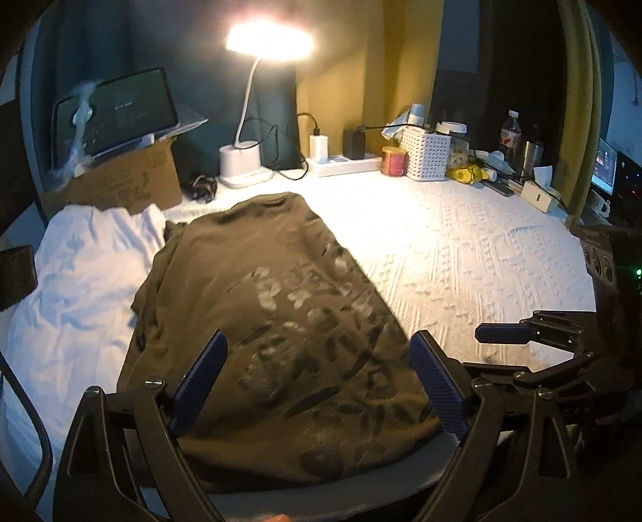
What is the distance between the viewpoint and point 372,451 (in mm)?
121

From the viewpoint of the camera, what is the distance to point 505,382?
0.347 ft

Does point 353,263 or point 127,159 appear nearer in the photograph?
point 353,263

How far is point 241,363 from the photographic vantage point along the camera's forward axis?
16.3 centimetres

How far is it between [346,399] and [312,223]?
0.205 meters

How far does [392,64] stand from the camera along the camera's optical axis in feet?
1.356

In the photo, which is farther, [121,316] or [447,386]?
[121,316]

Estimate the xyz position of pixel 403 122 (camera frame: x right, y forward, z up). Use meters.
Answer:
(0.197, 0.475, 0.330)

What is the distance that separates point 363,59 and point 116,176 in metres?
0.516

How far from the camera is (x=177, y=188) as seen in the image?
1.267 feet

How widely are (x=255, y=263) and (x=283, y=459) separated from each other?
0.192 metres

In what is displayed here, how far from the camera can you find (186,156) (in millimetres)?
444

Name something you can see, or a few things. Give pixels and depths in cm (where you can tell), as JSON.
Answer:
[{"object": "tablet-like dark screen", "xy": [112, 113]}, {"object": "olive-green shirt", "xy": [273, 321], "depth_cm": 19.1}]

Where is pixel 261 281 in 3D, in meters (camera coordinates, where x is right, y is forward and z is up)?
(-0.055, 0.231, -0.015)

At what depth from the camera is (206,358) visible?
87 mm

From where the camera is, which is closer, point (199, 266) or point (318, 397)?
point (318, 397)

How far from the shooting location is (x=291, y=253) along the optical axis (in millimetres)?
280

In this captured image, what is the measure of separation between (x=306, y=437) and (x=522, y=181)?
0.799 metres
